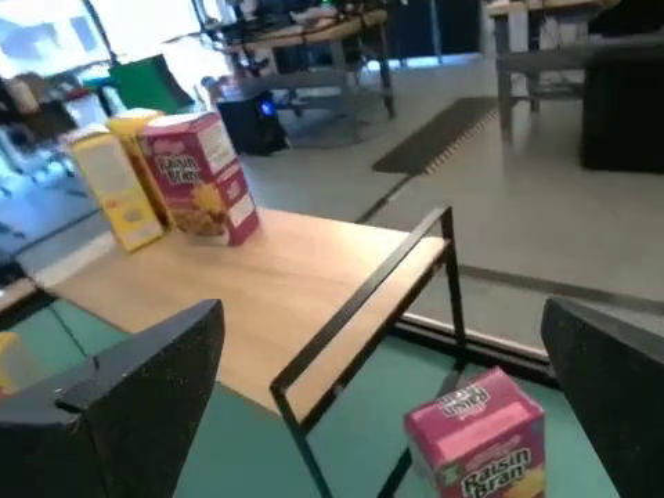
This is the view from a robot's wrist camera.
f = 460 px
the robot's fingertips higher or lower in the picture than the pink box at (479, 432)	higher
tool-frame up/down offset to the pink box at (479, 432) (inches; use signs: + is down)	5.2
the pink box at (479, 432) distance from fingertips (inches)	7.0
